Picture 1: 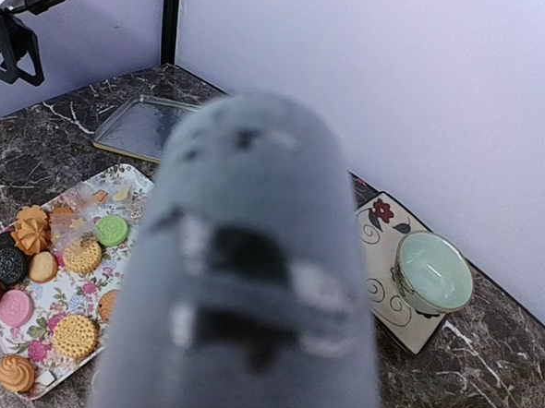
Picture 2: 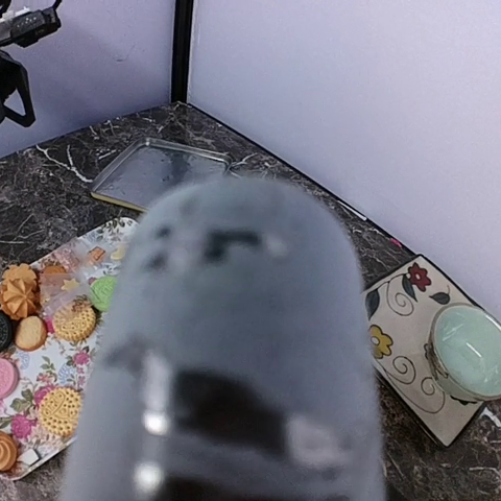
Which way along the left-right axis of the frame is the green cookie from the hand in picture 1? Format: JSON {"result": "left"}
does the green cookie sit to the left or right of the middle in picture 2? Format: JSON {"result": "left"}
